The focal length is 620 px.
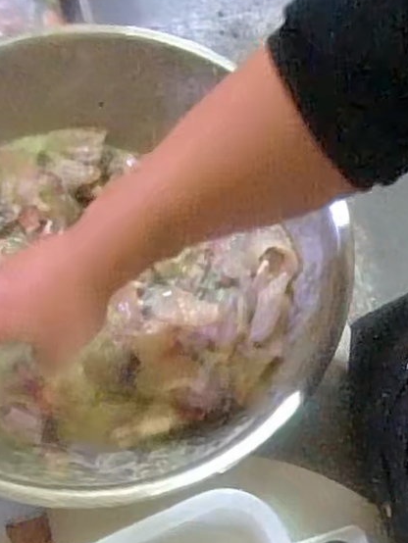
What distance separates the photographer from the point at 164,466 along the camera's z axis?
0.456 meters

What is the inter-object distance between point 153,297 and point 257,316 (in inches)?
3.49

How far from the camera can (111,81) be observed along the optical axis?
576 mm

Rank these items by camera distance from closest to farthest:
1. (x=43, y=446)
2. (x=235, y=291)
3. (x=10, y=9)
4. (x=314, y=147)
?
(x=314, y=147), (x=43, y=446), (x=235, y=291), (x=10, y=9)

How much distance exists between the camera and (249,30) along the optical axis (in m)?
1.761

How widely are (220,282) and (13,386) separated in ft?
0.635

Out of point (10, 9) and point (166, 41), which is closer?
point (166, 41)

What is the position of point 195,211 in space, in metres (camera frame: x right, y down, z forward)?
(-0.005, -0.034, 0.372)

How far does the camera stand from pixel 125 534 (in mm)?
360

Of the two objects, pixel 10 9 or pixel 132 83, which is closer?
pixel 132 83

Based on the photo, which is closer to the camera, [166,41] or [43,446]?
[43,446]

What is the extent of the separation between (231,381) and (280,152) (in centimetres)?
19.5

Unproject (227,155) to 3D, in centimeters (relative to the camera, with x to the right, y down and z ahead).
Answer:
(1.2, -6.3, 35.9)

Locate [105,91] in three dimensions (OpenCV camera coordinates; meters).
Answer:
(-0.091, -0.162, 0.585)

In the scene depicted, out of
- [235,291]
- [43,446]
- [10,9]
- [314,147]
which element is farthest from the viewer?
[10,9]

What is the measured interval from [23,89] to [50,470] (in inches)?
12.99

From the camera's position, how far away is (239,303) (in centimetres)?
52.4

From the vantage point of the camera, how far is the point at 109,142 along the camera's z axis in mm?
615

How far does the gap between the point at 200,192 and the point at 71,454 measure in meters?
0.245

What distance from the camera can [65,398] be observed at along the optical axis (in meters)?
0.489

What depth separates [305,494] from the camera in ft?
1.666

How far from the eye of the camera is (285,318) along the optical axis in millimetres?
517

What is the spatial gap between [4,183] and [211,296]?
0.205 metres
